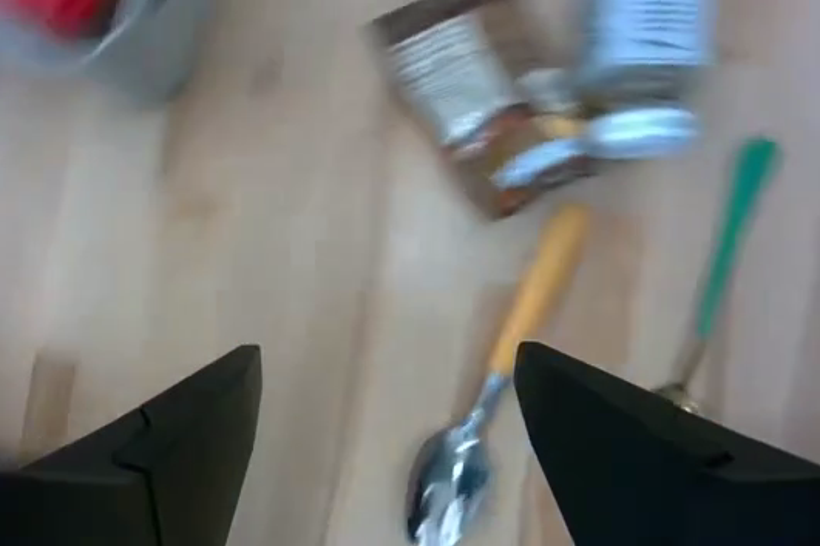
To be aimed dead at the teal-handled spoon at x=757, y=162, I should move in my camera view up.
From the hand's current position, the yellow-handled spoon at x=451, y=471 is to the right.
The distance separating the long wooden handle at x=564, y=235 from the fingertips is 7.1 in.
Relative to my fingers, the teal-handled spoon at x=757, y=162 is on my right.
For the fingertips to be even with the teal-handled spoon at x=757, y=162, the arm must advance 6.7 in.
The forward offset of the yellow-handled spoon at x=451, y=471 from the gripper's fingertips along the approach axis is 3.9 in.
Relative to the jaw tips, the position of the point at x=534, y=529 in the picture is lower.
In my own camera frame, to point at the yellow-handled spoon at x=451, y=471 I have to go down.
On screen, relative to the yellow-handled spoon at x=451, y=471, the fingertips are higher.
